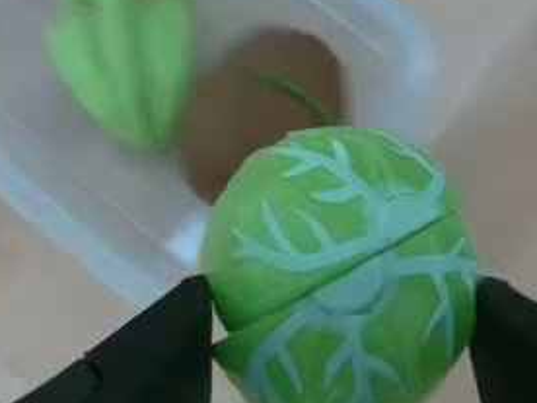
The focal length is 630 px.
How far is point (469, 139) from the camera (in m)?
0.24
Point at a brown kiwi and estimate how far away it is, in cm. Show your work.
Position in the image: (271, 92)
Endpoints: (181, 149), (335, 55)
Span in the image = sqrt((335 - 181)**2 + (149 - 55)**2) = 180 px
Actual span ~ 5.8 cm
Depth = focal length * actual span / span in the image = 630 * 5.8 / 180 = 20.3 cm
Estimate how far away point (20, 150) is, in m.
0.24
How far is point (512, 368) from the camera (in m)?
0.09
